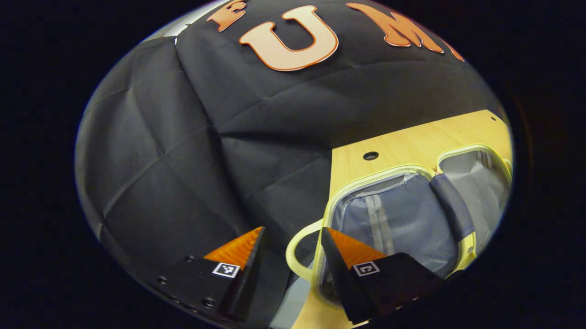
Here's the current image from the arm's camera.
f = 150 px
Input: Is the point at [211, 238] at less than 58 centimeters from the camera? (yes/no)
Output: Yes.
Input: Is the point at [301, 162] at less than 40 centimeters from the camera? (yes/no)
Output: No.
Input: Is the suitcase at [402, 219] at less than 36 centimeters from the camera? (yes/no)
Output: Yes.
Input: Is the point at [217, 209] at less than 58 centimeters from the camera? (yes/no)
Output: Yes.
Input: Is the point at [319, 157] at less than 30 centimeters from the camera? (yes/no)
Output: No.
Input: Is the point at [277, 110] at less than 34 centimeters from the camera? (yes/no)
Output: No.
